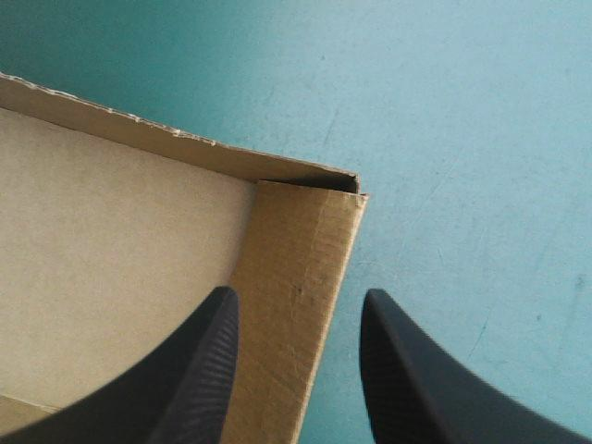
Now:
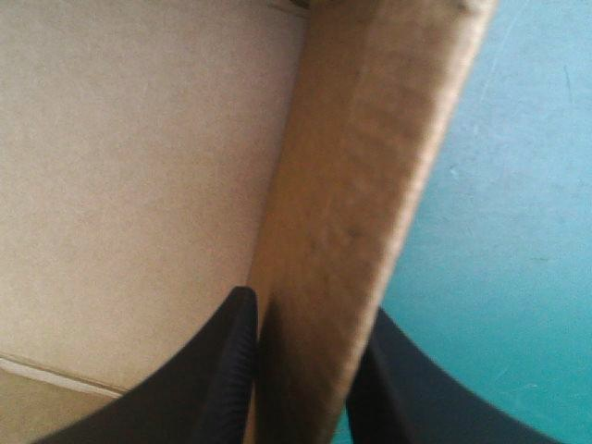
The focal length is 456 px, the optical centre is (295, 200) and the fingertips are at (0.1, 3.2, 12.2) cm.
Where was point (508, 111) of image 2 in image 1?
[411, 268]
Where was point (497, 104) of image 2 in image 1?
[405, 265]
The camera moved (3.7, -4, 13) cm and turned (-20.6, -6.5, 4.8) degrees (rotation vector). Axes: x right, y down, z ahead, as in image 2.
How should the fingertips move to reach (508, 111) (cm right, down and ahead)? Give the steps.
Same point in image 1: (411, 268)
Lens distortion: small, but there's too little parallax to triangulate reliably
Depth by eye ≈ 16.0 cm
Right of the camera = (x − centre x) × depth / focal length = (508 − 295) × 16.0 / 456 = 7.5 cm
Down from the camera = (y − centre y) × depth / focal length = (111 − 200) × 16.0 / 456 = -3.1 cm
Offset = (right, down, depth) − fingertips = (7.5, -3.1, 16.0) − (0.1, 3.2, 12.2) = (7.4, -6.3, 3.8) cm
Between the fingers? no
